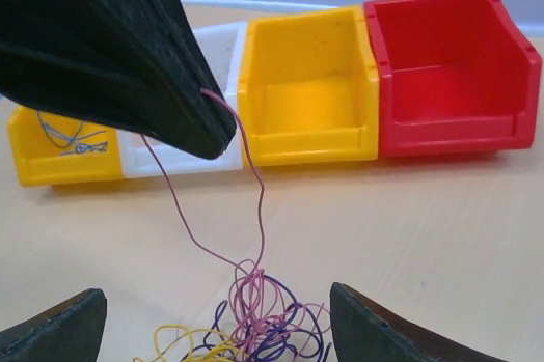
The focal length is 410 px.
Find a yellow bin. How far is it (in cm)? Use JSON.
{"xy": [311, 85], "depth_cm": 47.6}
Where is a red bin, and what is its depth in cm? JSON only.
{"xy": [446, 75], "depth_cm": 44.2}
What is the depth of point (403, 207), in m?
0.35
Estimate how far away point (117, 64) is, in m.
0.13
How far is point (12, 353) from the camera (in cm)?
8.7
